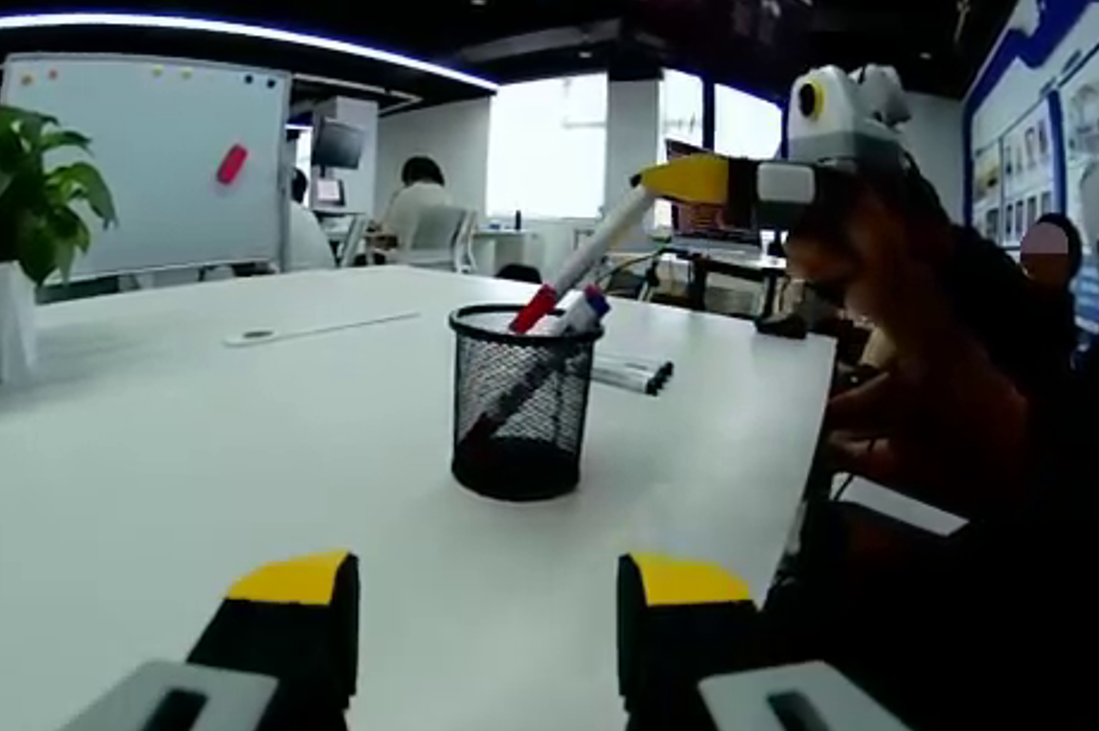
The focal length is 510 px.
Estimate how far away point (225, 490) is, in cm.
26.6
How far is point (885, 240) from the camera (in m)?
0.230
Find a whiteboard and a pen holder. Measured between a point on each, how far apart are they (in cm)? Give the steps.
Whiteboard: at (163, 118), depth ≈ 107.3 cm
Pen holder: at (519, 385), depth ≈ 26.1 cm
Offset in the image plane ≈ 106.2 cm
Depth offset = 107.3 − 26.1 = 81.2 cm
Distance = √(offset in the image plane² + depth offset²) = √(106.2² + 81.2²) = 133.7 cm
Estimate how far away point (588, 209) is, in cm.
513.1
